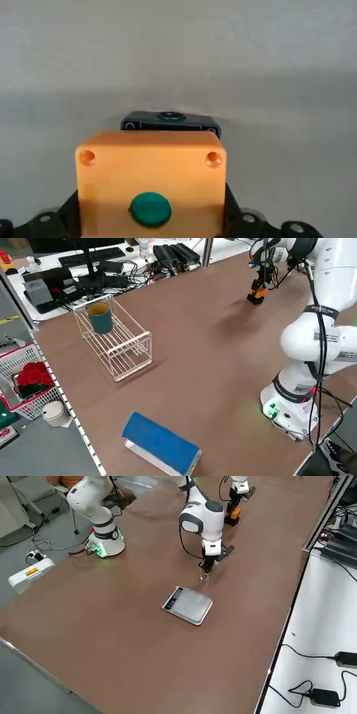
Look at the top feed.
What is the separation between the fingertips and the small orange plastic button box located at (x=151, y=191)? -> Approx. 4.3cm.
